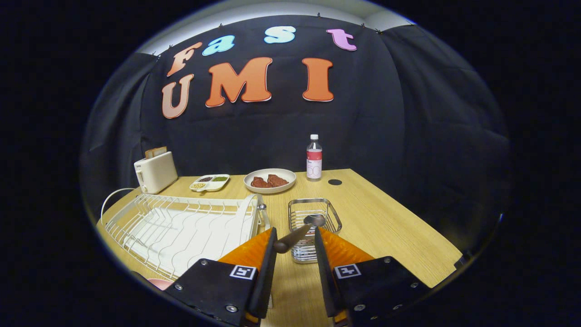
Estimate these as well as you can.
Of the divided tray at pixel [209, 182] and the white dish rack at pixel [181, 227], the one nearer the lens is the white dish rack.
From the lens, the bottle at pixel [314, 157] is about 536 mm away.
The real-world distance between point [261, 270] and the white dish rack at pixel [181, 227] is approximately 299 mm.
